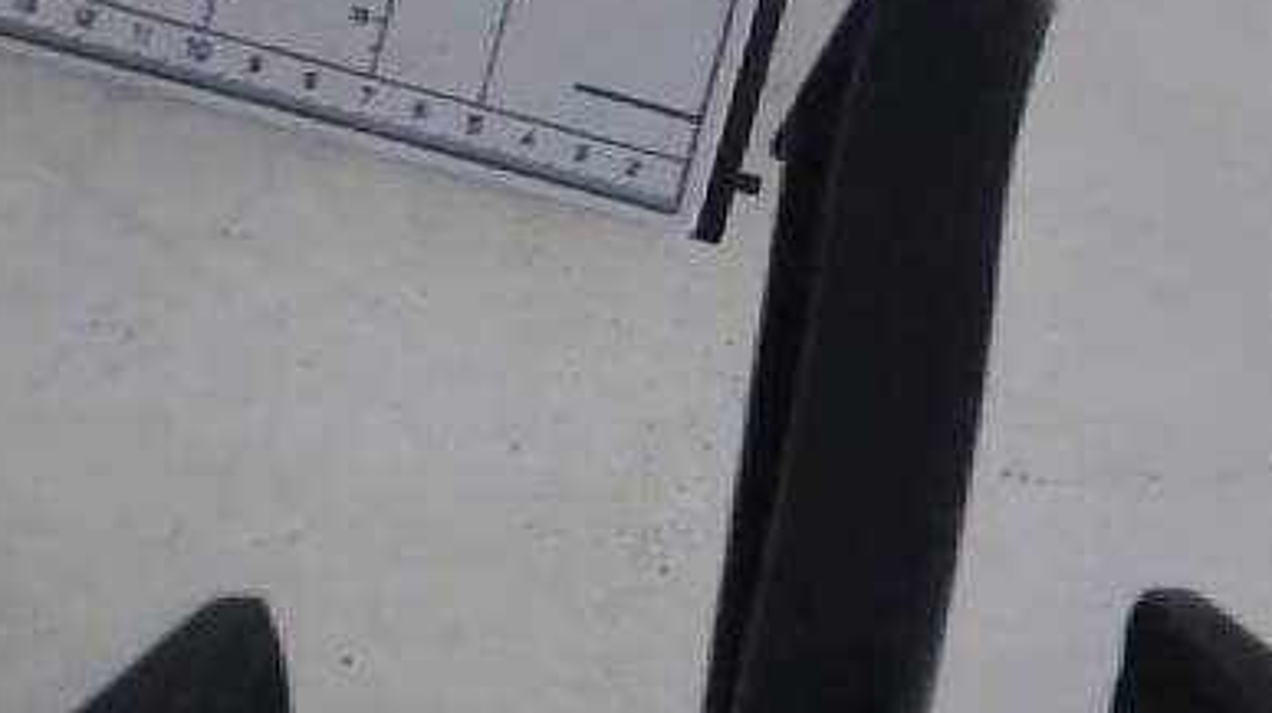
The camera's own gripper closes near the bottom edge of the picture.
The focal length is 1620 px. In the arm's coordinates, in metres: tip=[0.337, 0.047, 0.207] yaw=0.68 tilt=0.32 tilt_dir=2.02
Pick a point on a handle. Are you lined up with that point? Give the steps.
Handle: at (866, 445)
Spot straight below the gripper: (703, 706)
Gap right in the picture ≈ 0.008 m
Gap up in the picture ≈ 0.022 m
Picture right, in the arm's axes = (cos(yaw), sin(yaw)) = (cos(0.68), sin(0.68)) = (0.778, 0.629)
Picture up, in the arm's axes = (-sin(yaw), cos(yaw)) = (-0.629, 0.778)
Move = gap right × picture right + gap up × picture up = 0.008 × (0.778, 0.629) + 0.022 × (-0.629, 0.778) = (-0.008, 0.022) m
Target = tip + move = (0.337, 0.047) + (-0.008, 0.022) = (0.329, 0.069) m
Length of the move = √((-0.008)² + 0.022²) = 0.023 m
Lined up (within 0.02 m)? 0.023 ≥ 0.02, so no
